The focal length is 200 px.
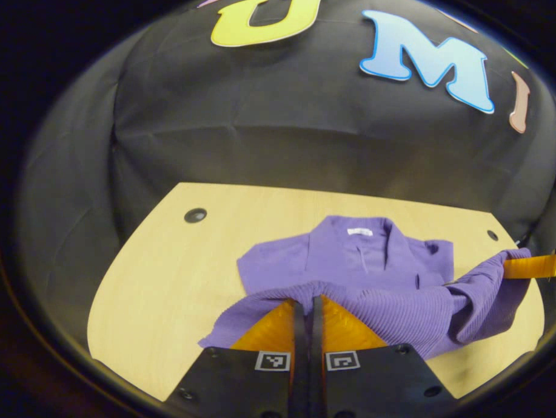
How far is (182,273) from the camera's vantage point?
1.007 feet

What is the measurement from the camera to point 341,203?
485mm

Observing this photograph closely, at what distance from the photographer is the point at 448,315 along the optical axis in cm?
8.8

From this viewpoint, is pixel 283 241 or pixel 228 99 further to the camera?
pixel 228 99

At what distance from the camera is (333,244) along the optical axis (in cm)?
34.2

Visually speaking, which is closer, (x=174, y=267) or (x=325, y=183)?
(x=174, y=267)

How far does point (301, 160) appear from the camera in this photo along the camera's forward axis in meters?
0.496

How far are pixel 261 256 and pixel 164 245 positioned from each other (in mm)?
225

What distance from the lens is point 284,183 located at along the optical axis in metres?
0.551

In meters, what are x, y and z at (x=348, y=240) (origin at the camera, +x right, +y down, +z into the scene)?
(0.136, 0.069, 0.356)

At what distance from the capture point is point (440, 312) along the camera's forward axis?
92mm

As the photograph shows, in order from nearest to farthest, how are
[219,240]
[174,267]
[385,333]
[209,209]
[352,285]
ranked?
[385,333]
[352,285]
[174,267]
[219,240]
[209,209]

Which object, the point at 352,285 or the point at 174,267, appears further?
the point at 174,267

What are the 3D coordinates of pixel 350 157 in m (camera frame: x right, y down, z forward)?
(0.178, -0.151, 0.449)

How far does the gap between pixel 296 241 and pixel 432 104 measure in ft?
1.551

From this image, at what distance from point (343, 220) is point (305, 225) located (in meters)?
0.084

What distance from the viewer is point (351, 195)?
520 millimetres

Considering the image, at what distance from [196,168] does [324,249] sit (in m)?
0.500

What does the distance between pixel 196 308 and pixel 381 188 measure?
539mm

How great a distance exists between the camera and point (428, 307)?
0.331 ft

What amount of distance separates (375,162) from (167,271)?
54.2 cm

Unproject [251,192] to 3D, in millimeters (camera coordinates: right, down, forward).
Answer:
(-76, -53, 539)

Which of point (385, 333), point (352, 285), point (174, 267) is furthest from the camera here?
point (174, 267)
